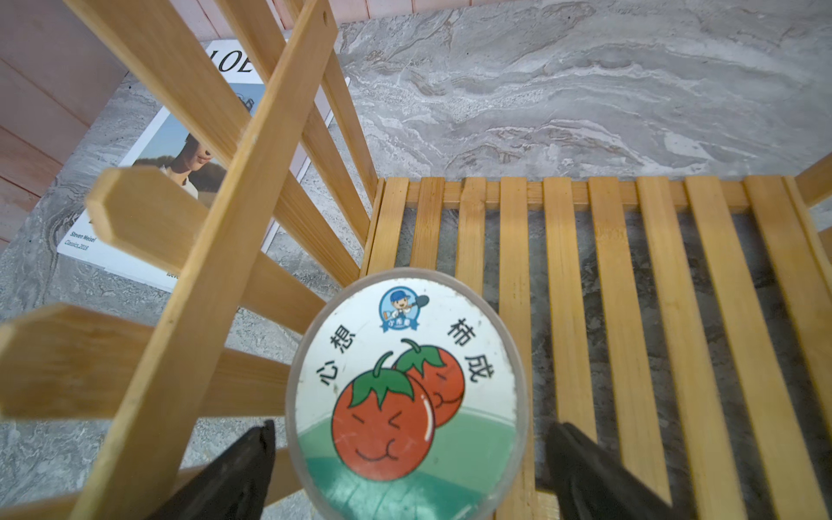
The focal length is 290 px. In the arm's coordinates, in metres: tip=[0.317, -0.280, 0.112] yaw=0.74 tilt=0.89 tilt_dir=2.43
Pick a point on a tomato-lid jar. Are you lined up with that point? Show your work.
Tomato-lid jar: at (405, 382)
Spot straight below the gripper: (409, 430)
Offset right in the picture ≈ 0.000 m
Offset up in the picture ≈ 0.013 m
Picture right, in the arm's axes = (cos(yaw), sin(yaw)) = (cos(0.74), sin(0.74)) = (0.738, 0.674)
Picture up, in the arm's axes = (-sin(yaw), cos(yaw)) = (-0.674, 0.738)
Move = offset right × picture right + offset up × picture up = 0.000 × (0.738, 0.674) + 0.013 × (-0.674, 0.738) = (-0.009, 0.010) m
Goal = tip + move = (0.317, -0.280) + (-0.009, 0.010) = (0.308, -0.270) m
Distance to move = √((-0.009)² + 0.010²) = 0.013 m
Lined up (within 0.02 m)? 0.013 < 0.02, so yes
